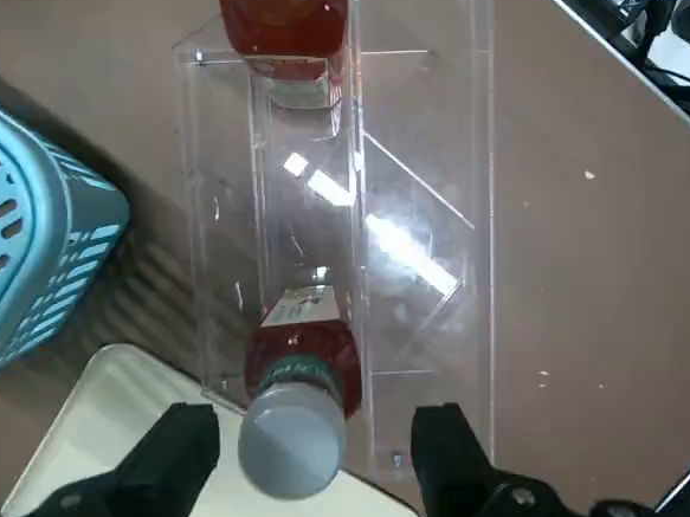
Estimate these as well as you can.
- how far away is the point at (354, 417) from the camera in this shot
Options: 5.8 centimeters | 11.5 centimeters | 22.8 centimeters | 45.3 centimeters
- 45.3 centimeters
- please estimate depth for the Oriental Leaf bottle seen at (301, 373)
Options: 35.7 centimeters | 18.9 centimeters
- 18.9 centimeters
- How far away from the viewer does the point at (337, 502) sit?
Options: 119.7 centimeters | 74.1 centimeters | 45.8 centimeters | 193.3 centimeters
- 45.8 centimeters
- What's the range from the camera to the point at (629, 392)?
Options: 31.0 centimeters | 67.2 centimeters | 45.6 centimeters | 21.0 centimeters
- 45.6 centimeters
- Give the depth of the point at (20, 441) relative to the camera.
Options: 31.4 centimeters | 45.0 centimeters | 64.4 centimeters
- 45.0 centimeters
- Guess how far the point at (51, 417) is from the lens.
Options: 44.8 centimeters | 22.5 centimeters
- 44.8 centimeters
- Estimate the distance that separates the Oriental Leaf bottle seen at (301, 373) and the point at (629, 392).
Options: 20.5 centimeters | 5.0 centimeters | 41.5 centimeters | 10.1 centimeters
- 41.5 centimeters
